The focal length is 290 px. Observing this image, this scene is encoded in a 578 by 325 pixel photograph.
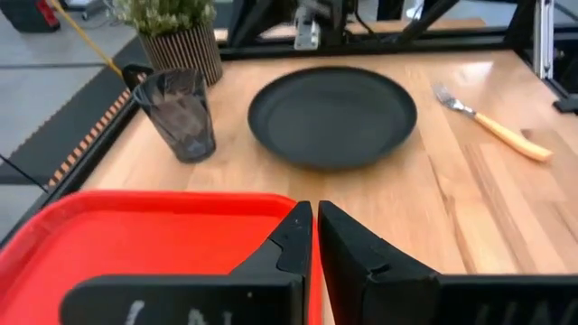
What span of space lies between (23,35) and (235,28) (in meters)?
4.732

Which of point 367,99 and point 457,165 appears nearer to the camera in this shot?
point 457,165

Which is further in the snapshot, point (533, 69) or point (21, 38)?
point (21, 38)

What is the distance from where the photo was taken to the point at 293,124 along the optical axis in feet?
1.521

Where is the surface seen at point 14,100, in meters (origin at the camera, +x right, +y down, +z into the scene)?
(-2.329, -0.549, 2.438)

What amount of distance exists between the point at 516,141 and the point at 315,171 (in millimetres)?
274

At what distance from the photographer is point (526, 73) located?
521 mm

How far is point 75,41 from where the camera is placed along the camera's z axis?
3.270 metres

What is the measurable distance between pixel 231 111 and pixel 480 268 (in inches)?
16.67

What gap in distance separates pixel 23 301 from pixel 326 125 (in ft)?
1.392

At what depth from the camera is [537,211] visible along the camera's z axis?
0.327 meters

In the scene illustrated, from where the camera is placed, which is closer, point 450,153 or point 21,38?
point 450,153

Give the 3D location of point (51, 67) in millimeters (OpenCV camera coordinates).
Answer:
(-2360, -971, 2849)

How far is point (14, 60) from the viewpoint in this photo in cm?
302.7

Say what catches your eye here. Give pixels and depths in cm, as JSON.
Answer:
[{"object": "plate", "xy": [332, 116], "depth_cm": 47.0}]

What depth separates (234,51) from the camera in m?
0.645

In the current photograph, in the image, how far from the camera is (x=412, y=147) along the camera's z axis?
417 mm

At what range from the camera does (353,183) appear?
38.0 centimetres
